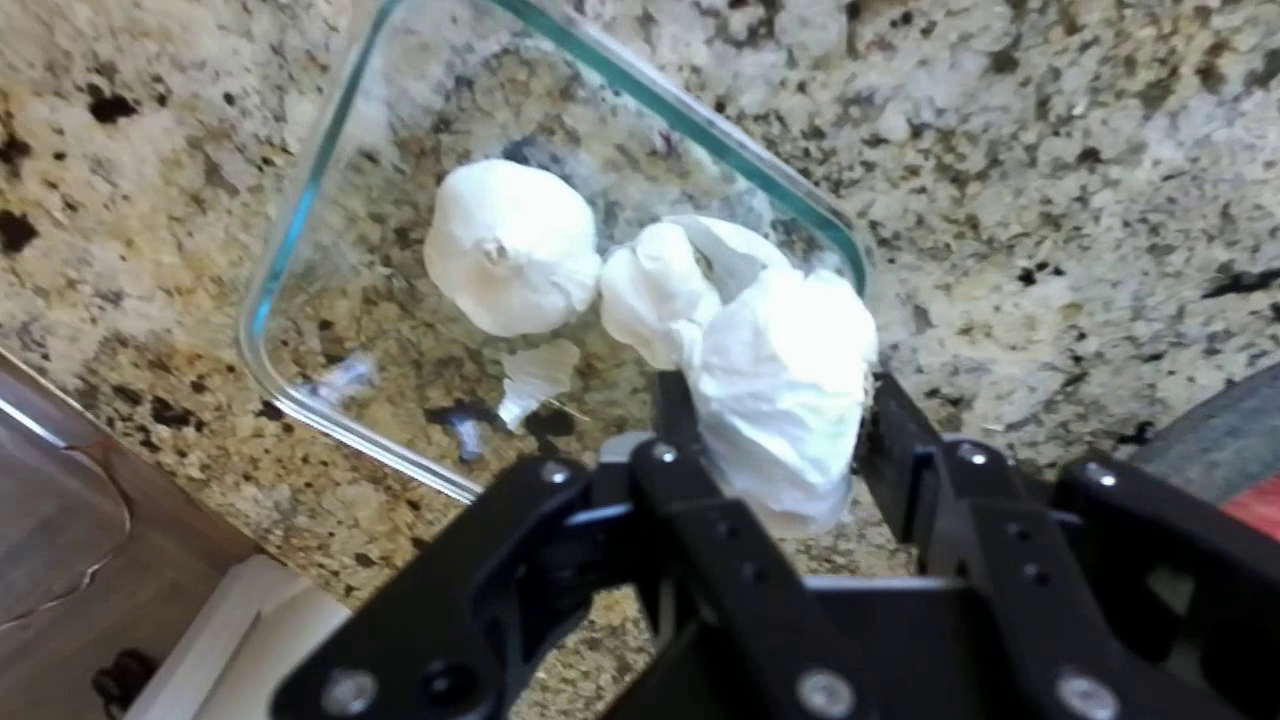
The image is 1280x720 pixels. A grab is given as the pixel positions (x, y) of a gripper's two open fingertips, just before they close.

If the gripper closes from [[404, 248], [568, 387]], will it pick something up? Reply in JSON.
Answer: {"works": false, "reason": "slips"}

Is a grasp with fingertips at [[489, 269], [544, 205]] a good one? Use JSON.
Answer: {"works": false, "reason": "too_narrow"}

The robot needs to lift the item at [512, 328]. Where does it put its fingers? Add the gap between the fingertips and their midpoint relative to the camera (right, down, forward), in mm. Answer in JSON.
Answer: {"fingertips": [[408, 176], [624, 300]], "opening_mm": 85, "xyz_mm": [-44, -43, 258]}

